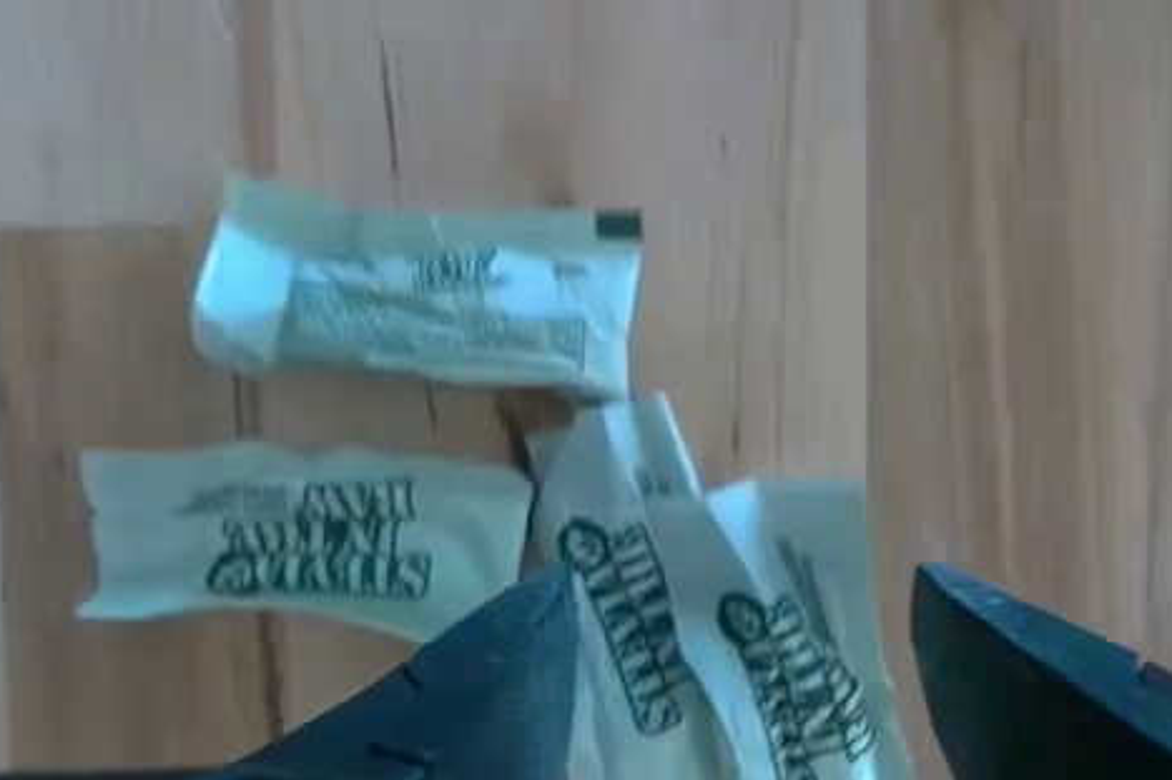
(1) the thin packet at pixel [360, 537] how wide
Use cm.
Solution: 2.3 centimeters.
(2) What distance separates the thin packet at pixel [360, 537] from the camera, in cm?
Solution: 12.0 centimeters.
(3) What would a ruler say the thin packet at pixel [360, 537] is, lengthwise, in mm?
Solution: 62 millimeters.
